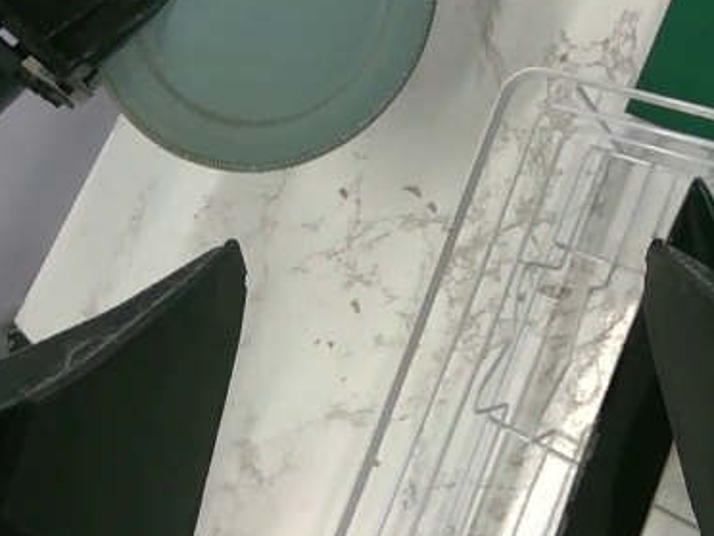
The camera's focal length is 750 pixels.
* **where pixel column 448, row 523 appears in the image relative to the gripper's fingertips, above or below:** below
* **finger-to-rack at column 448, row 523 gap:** 0.372m
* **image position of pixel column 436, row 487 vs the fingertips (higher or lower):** lower
